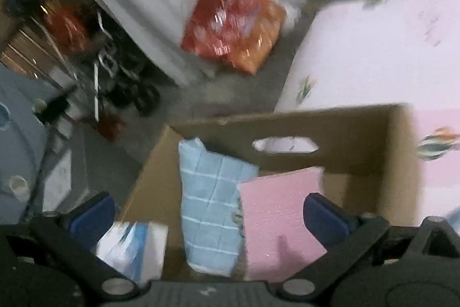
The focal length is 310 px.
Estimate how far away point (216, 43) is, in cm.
132.6
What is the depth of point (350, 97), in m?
0.38
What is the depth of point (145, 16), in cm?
132.4
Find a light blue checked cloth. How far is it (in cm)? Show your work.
Pixel: (211, 177)
Edge pixels: (193, 269), (219, 154)
Apparent size = √((219 - 193)² + (269 - 154)²) = 118 px
Physical size ≈ 14.5 cm
Distance from the camera = focal length × physical size / apparent size = 310 × 14.5 / 118 = 38.1 cm
